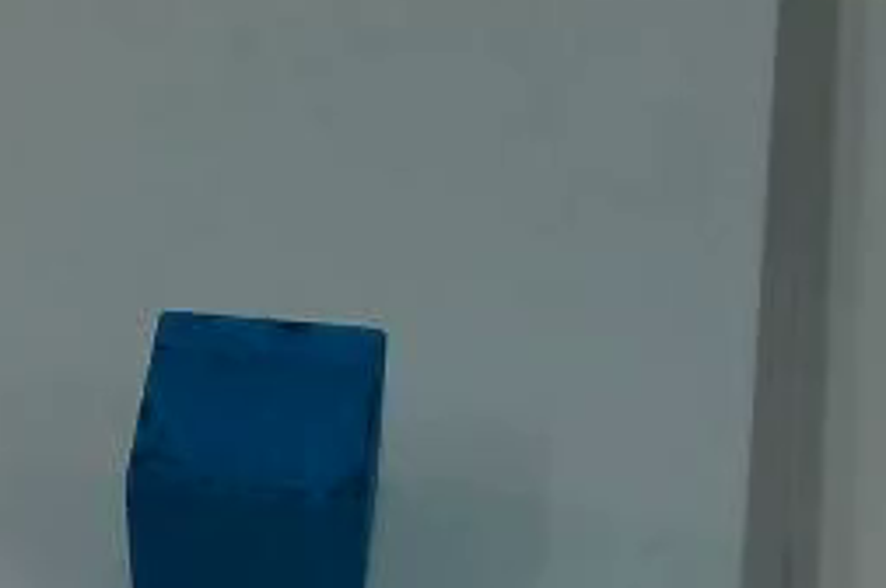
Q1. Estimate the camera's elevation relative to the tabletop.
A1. The camera is 384 mm above the tabletop.

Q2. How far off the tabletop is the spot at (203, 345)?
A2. Measured up from the tabletop, the spot at (203, 345) is at 57 mm.

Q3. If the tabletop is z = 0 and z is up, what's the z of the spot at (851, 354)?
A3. Measured up from the tabletop, the spot at (851, 354) is at 0 mm.

